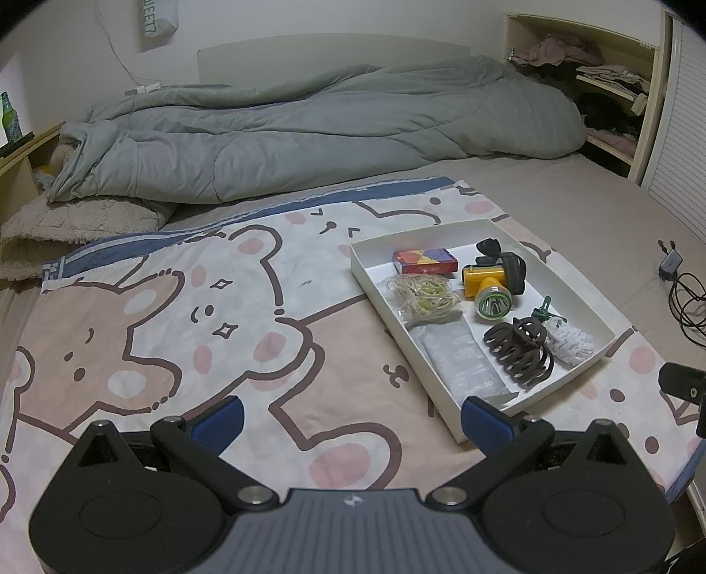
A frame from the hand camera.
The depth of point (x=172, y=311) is 46.3 centimeters.
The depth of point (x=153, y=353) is 41.1 centimeters.
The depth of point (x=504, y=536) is 4.5 centimeters.
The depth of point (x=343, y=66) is 94.7 centimeters.
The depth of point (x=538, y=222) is 64.9 centimeters.
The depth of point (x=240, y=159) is 67.7 centimeters.
